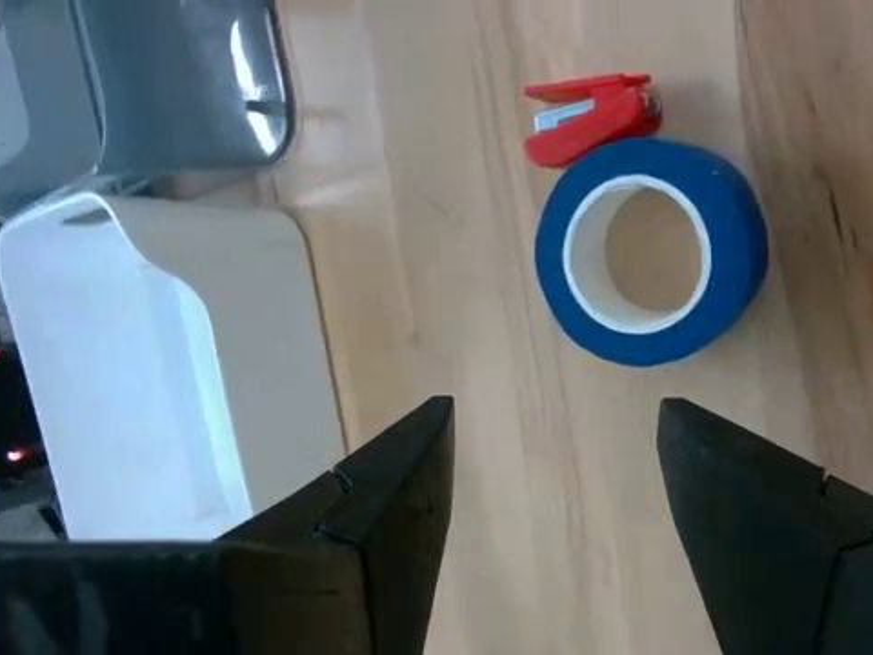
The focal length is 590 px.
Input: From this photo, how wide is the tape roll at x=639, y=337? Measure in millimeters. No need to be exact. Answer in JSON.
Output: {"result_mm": 62}
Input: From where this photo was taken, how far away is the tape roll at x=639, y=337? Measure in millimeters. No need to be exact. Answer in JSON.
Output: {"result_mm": 163}
